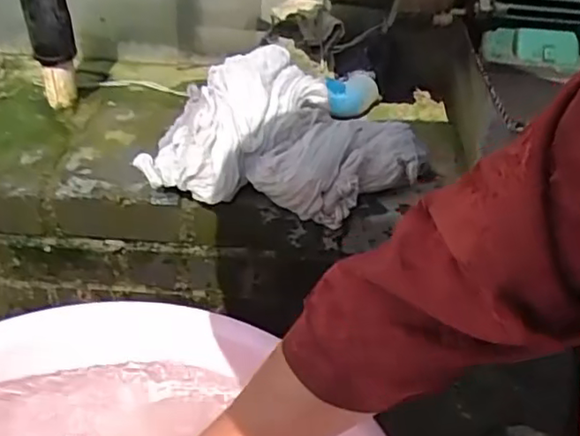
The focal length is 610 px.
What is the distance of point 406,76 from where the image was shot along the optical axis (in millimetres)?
720

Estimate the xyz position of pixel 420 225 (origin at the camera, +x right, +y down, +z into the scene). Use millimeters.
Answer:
(71, 4, 330)

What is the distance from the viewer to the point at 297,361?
358 mm

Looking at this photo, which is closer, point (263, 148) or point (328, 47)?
point (263, 148)

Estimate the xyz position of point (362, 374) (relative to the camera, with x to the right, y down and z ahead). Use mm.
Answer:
(40, 87, 338)

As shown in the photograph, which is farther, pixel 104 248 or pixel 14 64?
pixel 14 64

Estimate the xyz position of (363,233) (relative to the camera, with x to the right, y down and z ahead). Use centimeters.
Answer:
(6.8, 1.4, 57.0)

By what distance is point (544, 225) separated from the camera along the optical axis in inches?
10.41

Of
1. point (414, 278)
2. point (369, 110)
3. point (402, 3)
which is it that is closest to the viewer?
point (414, 278)

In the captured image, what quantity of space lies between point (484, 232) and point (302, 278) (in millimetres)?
342

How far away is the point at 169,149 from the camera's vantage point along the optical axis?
543mm

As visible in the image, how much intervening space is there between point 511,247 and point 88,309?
14.72 inches

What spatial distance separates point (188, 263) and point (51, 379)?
15.9 cm

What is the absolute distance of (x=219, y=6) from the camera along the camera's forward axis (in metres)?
0.715

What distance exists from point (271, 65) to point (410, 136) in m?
0.142

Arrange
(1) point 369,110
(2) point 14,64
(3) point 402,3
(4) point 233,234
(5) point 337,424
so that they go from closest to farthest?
(5) point 337,424
(3) point 402,3
(4) point 233,234
(1) point 369,110
(2) point 14,64

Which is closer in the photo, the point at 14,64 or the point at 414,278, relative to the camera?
the point at 414,278

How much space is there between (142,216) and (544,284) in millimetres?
390

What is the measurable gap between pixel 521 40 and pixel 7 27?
2.027ft

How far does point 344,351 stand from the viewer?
341 millimetres

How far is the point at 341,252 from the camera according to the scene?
0.586m

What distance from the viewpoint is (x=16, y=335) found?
510 millimetres

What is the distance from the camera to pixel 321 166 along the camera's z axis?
0.515 metres
